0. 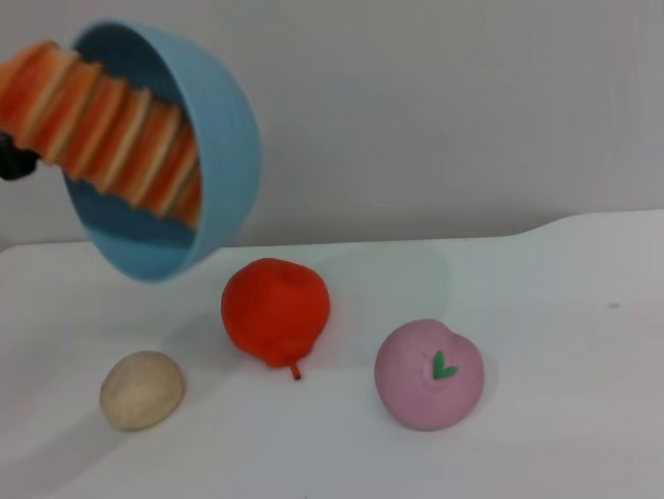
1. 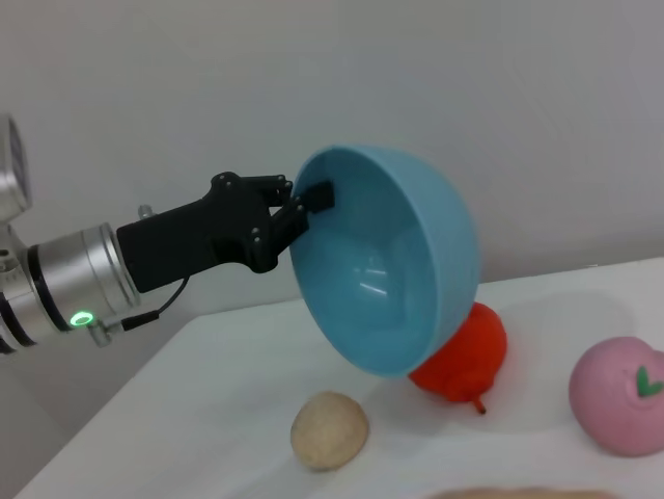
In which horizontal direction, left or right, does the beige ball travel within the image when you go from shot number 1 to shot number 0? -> left
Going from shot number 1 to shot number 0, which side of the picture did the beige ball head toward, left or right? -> left
